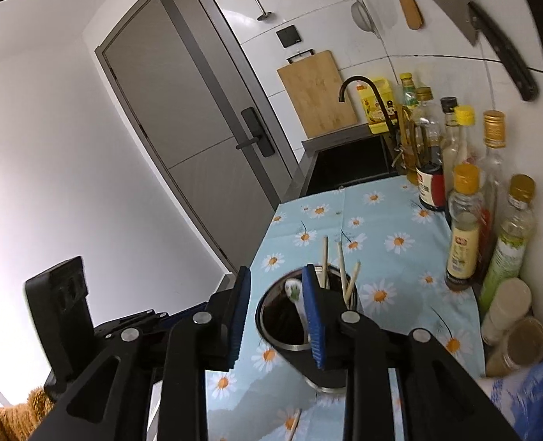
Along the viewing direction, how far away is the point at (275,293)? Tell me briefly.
Maybe 0.264m.
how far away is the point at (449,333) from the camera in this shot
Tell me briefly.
I'd estimate 0.241m.
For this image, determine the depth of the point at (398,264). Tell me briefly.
0.392m.
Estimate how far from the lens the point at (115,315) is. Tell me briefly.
About 1.116m.
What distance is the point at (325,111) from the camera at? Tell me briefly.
I'd estimate 0.990m.
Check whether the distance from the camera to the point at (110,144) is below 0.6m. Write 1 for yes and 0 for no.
0
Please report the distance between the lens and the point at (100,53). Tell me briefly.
1.017m from the camera.
